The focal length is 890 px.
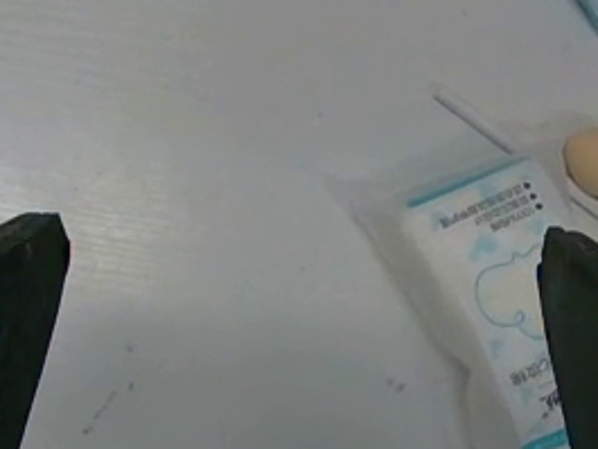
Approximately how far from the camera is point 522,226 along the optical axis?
0.375 meters

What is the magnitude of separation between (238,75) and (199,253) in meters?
0.082

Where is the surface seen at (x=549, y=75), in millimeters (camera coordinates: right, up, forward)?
(124, 74, 429)

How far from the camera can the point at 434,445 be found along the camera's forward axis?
0.403 m

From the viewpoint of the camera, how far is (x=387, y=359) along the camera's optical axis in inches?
15.84

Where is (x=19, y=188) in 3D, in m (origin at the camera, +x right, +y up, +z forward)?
(-0.117, 0.016, 0.377)

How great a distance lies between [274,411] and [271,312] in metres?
0.042

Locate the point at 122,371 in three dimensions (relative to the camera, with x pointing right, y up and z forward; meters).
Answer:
(-0.073, -0.060, 0.380)

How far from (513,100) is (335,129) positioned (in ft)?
0.298

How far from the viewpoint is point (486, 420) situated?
0.383 metres

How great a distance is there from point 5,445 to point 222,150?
272 mm

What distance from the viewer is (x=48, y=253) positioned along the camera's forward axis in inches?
5.82

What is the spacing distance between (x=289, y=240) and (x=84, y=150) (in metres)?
0.097

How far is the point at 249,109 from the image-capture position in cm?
39.8

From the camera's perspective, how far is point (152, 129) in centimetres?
38.9

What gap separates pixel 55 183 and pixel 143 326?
0.071 m

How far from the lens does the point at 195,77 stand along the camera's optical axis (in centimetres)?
39.5

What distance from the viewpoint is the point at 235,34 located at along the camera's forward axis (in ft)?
1.311
